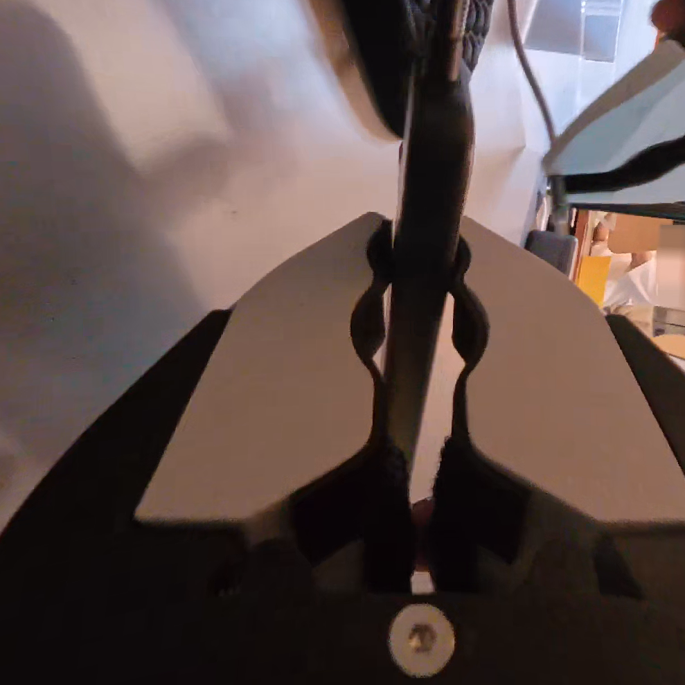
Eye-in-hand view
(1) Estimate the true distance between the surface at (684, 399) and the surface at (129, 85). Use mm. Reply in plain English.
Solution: The distance is about 117 mm.
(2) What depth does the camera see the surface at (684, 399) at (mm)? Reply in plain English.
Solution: About 75 mm from the camera.
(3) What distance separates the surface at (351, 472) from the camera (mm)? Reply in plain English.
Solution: About 73 mm from the camera.
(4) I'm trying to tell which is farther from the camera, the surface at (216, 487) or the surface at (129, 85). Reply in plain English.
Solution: My answer is the surface at (129, 85).
